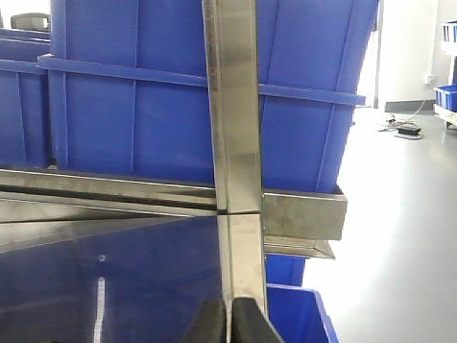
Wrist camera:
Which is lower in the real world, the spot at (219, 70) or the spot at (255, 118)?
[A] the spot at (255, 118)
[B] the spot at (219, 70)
[A] the spot at (255, 118)
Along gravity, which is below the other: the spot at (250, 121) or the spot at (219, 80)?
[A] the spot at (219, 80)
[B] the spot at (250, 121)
[B] the spot at (250, 121)
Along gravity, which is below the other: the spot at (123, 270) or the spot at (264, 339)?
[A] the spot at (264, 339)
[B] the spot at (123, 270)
[B] the spot at (123, 270)
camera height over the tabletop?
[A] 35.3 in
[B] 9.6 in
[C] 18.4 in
[B] 9.6 in
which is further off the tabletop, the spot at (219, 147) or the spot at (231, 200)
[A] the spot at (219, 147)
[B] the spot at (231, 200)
[A] the spot at (219, 147)
